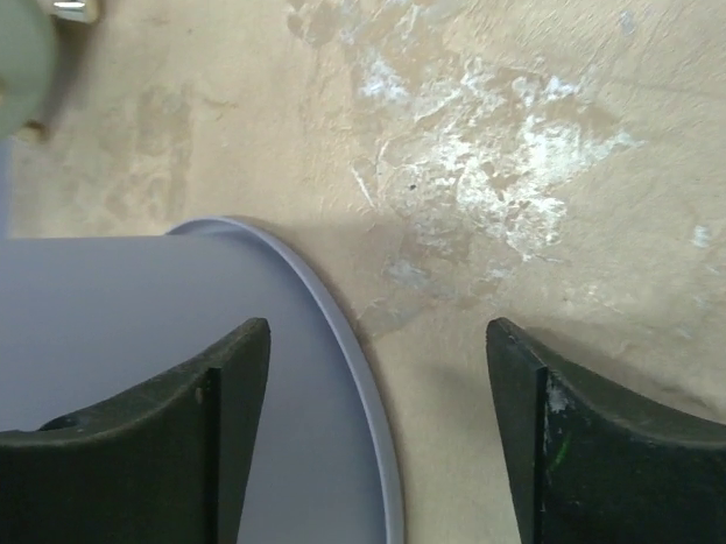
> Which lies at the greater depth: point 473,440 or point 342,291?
Point 342,291.
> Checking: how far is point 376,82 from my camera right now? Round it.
~7 inches.
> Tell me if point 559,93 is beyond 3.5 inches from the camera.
Yes.
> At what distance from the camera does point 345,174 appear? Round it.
~8 inches.
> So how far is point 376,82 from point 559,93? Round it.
~3 inches.
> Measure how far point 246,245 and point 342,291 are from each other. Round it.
~2 inches.
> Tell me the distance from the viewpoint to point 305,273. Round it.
~8 inches.
